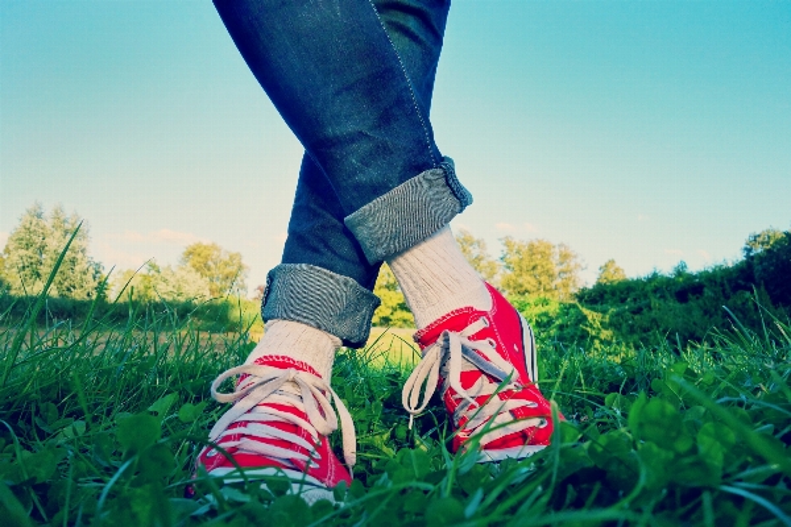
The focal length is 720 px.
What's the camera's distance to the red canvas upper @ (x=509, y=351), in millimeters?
Maybe 688 millimeters.
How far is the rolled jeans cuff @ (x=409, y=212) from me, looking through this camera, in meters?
The camera is 0.630 meters from the rolled jeans cuff @ (x=409, y=212).
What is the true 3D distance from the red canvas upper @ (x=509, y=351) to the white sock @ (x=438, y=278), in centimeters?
It's about 9.7 centimeters.
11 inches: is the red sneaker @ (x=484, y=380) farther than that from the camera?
Yes
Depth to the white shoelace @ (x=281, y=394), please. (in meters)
About 0.628 meters from the camera.
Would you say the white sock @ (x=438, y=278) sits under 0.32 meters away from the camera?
No
